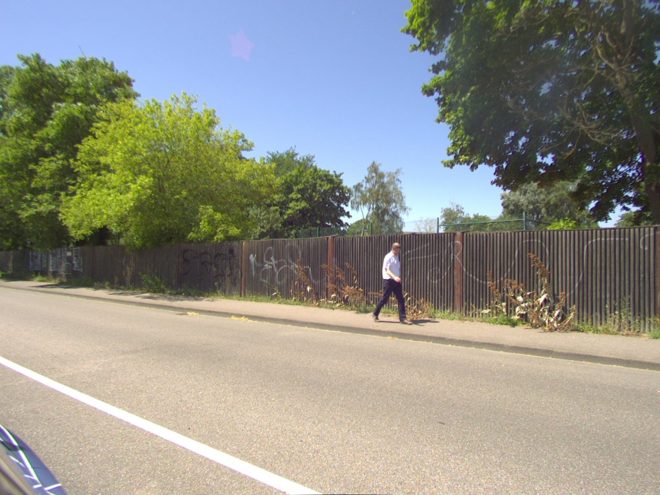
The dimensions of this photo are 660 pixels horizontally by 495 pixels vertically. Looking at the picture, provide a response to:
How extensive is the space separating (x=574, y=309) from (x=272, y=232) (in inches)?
1920

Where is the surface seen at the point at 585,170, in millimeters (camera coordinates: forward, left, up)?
(14650, -9323, 2708)

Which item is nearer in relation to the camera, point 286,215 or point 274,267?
point 274,267

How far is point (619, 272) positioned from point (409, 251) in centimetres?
462

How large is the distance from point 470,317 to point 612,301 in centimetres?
288

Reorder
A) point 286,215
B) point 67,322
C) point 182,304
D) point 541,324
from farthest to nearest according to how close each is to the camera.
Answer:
point 286,215, point 182,304, point 67,322, point 541,324

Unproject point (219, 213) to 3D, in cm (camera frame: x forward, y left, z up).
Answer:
(1555, 412, 122)

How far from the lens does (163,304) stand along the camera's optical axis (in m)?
14.0

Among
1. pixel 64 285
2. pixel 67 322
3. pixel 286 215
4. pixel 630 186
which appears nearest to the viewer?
pixel 67 322

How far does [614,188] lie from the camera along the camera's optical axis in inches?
691

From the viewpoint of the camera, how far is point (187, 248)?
1699 centimetres

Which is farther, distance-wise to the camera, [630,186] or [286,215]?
[286,215]

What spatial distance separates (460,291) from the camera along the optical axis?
9.93m

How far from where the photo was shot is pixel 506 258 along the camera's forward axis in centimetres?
927

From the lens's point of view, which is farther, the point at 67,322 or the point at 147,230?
the point at 147,230

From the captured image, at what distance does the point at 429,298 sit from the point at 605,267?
3899 millimetres

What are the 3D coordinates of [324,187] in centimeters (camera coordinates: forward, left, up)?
(6495, 86, 919)

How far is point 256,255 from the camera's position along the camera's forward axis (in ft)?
47.3

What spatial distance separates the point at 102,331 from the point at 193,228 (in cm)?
797

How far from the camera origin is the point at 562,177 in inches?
616

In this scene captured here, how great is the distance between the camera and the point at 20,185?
78.2 feet

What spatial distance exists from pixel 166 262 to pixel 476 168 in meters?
13.6

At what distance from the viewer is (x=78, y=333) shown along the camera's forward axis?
8838mm
